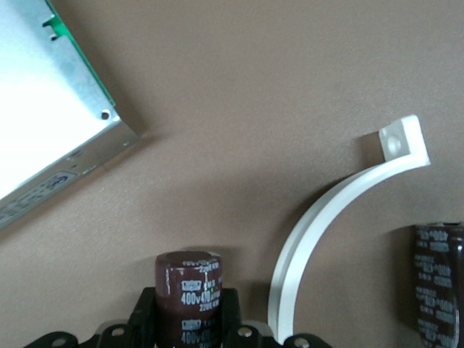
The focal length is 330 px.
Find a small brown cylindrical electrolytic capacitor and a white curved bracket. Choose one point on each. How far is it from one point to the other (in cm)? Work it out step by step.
Small brown cylindrical electrolytic capacitor: at (188, 275), depth ≈ 13.3 cm
White curved bracket: at (402, 139), depth ≈ 15.6 cm
Gap in the image plane ≈ 11.8 cm
Depth gap = 15.6 − 13.3 = 2.3 cm
Total distance = √(gap in the image plane² + depth gap²) = √(11.8² + 2.3²) = 12.0 cm
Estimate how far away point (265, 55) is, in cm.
17.7
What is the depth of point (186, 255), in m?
0.146
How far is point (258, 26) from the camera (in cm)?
17.8
